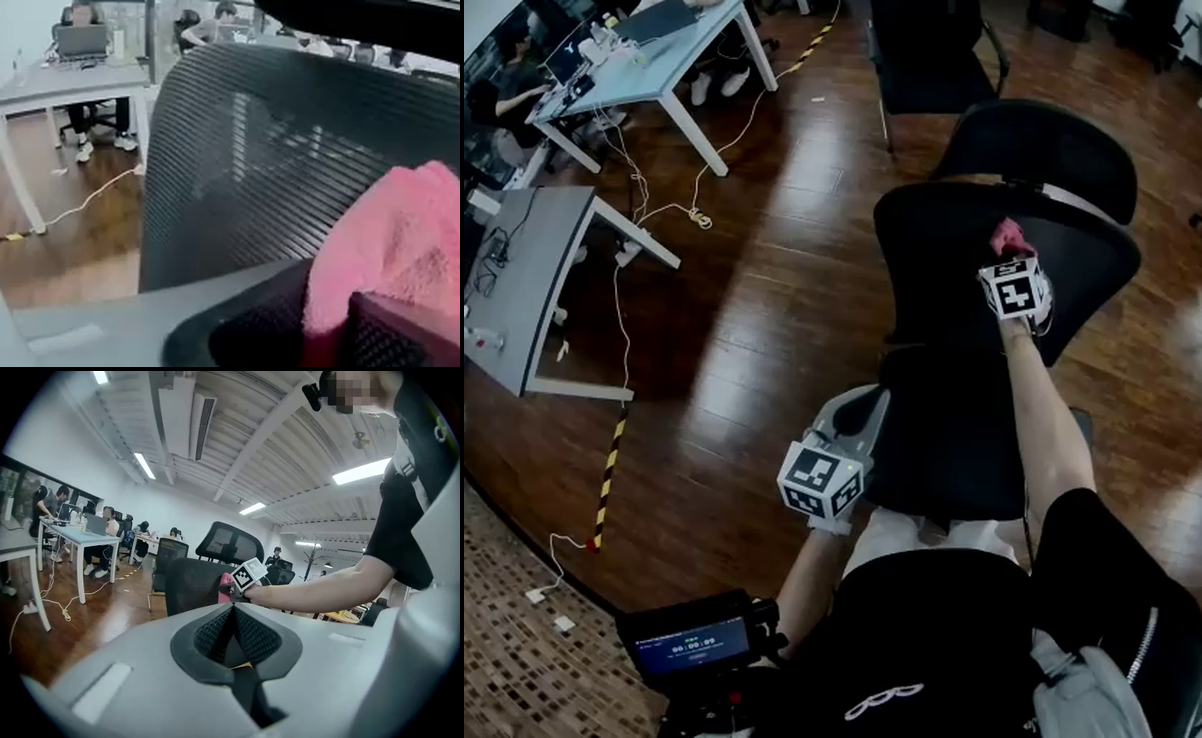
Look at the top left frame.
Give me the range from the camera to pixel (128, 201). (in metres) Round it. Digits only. 1.63
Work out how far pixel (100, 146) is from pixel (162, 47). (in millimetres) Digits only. 1708
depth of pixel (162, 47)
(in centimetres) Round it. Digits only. 313
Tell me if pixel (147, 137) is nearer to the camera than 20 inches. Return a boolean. false
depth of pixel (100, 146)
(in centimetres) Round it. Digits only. 222
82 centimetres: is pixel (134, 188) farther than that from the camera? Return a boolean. true
